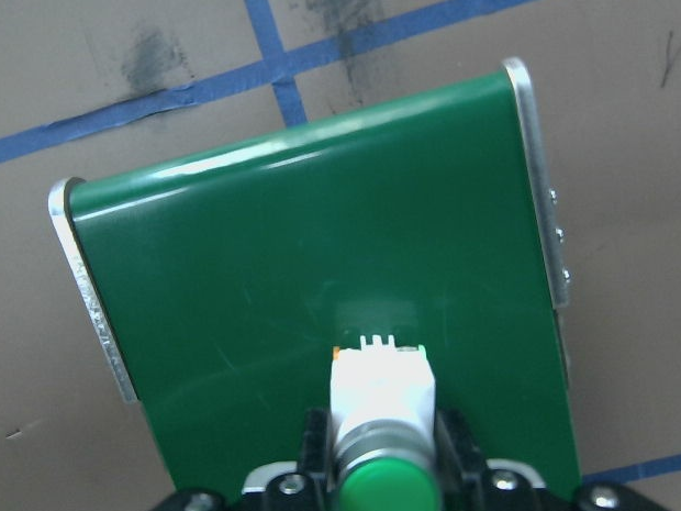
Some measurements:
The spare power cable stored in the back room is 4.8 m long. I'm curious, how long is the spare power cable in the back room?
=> 4.8 m
Which is the far one, the point near (x=383, y=414) or the belt near (x=317, y=266)?
=> belt
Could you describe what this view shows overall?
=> A wide green surface with metal strips along its sides, possibly a small conveyor, sits on a brownish surface marked with blue tape. At the bottom, a white piece with small prongs is in front of the camera, next to a rounded green part and some dark hardware with screws. There are dark smudges on the brownish surface near the top.
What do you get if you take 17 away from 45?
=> 28
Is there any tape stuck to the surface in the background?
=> Yes, there is.
What is the distance between the camera and point (x=248, y=303) in cm? Leave out the unit.
=> 17.5
Let me know the depth of point (x=225, y=189). Report lengths in cm. Leave out the unit.
=> 16.6
